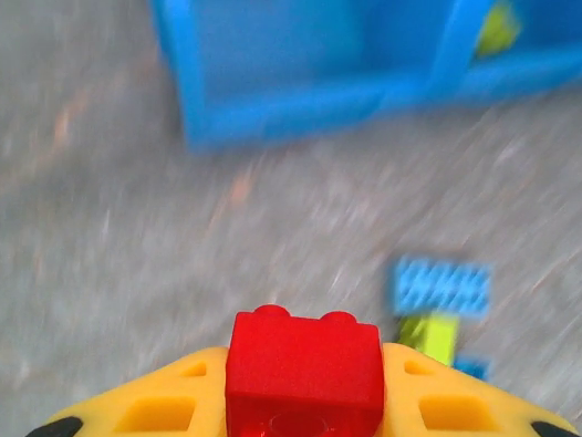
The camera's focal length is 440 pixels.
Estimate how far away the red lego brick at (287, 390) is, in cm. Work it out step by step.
Physical size ≈ 2.7 cm
Opposite edges: (226, 390), (383, 390)
Size in pixels = 383 − 226 = 157 px
Depth = focal length × physical size / size in pixels = 440 × 2.7 / 157 = 7.6 cm
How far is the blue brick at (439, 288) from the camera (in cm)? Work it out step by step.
Physical size ≈ 3.3 cm
Opposite edges: (439, 312), (440, 260)
Size in pixels = √((440 − 439)² + (312 − 260)²) = 52 px
Depth = focal length × physical size / size in pixels = 440 × 3.3 / 52 = 27.9 cm
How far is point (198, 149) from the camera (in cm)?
27.8
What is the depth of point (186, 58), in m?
0.19
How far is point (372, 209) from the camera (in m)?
0.30
